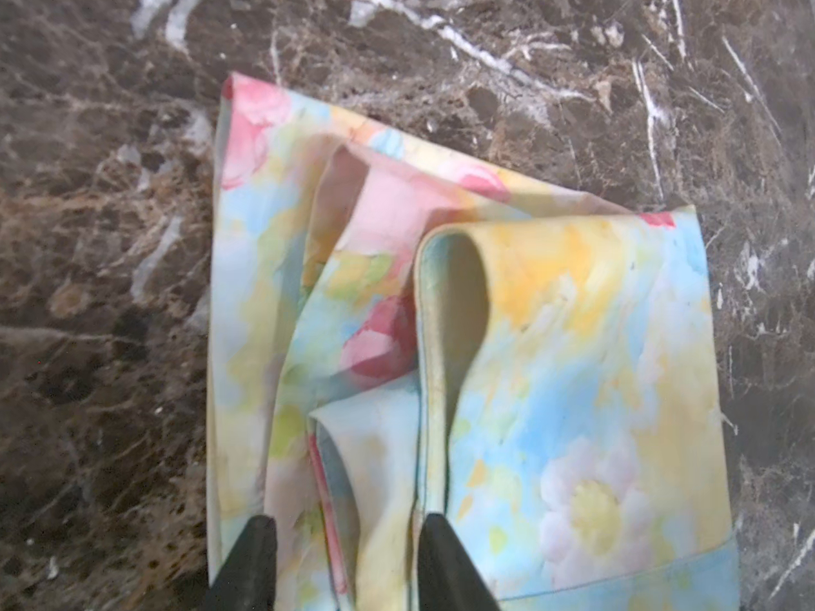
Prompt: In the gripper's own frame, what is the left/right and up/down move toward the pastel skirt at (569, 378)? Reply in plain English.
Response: 70 millimeters right and 5 millimeters up, roughly.

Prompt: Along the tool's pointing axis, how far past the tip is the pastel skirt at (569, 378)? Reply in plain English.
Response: Roughly 48 millimeters.

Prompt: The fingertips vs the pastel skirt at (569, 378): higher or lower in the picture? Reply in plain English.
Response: The fingertips are lower in the picture.

